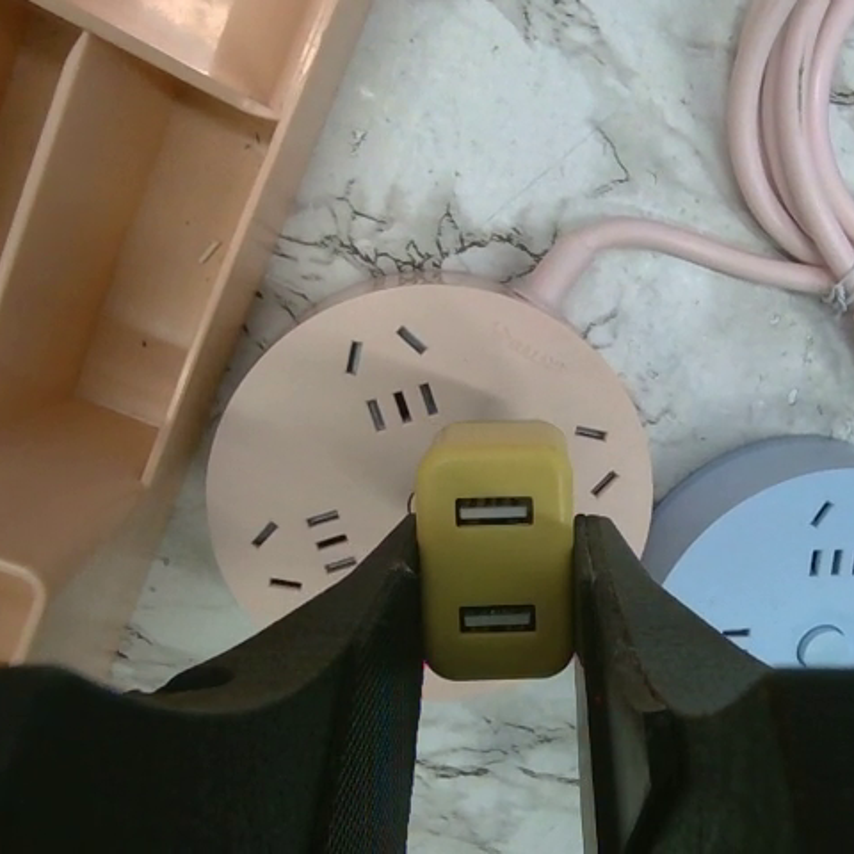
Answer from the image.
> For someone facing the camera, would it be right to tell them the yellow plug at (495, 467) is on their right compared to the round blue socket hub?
Yes.
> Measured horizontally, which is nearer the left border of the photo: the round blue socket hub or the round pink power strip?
The round pink power strip.
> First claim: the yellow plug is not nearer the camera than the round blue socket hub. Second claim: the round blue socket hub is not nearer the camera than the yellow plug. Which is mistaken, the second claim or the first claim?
The first claim.
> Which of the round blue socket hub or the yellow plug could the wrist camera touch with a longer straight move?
The round blue socket hub.
